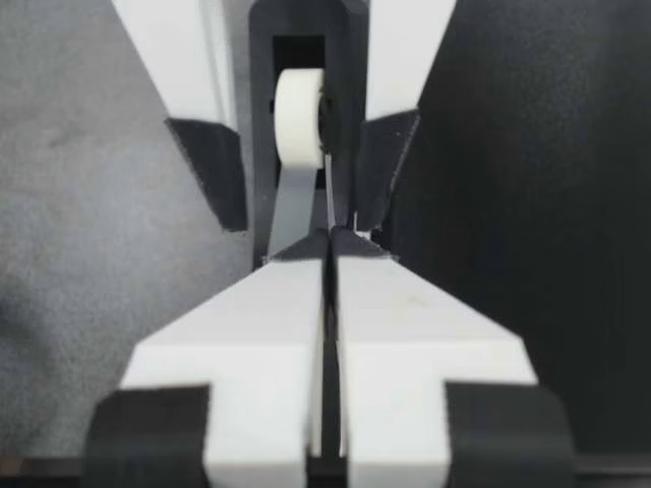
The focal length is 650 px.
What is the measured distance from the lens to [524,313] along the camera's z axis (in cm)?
35.6

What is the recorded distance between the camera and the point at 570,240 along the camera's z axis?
35.4 cm

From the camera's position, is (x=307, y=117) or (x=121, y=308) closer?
(x=307, y=117)

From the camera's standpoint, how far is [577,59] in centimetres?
35.9

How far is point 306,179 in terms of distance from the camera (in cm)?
33.5

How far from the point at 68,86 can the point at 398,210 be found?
0.730 ft

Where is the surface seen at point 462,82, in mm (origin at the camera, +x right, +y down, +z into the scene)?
(80, -98, 369)

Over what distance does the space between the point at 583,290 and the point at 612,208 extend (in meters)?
0.047

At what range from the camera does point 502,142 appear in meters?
0.364

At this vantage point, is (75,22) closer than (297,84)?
No

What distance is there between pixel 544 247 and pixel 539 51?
11.0cm

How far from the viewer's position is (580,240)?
0.353m

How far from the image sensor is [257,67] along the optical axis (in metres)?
0.328

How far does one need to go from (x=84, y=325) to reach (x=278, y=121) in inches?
7.22

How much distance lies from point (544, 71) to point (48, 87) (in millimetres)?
303

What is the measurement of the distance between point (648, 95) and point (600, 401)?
0.551 ft

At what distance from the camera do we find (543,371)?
13.88 inches

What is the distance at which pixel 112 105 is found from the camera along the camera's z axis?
1.326 feet

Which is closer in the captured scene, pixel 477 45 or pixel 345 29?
pixel 345 29

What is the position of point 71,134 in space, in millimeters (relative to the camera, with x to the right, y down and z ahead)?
(-158, -75, 407)

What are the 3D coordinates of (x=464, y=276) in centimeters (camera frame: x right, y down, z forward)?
(8.0, 1.3, 36.4)
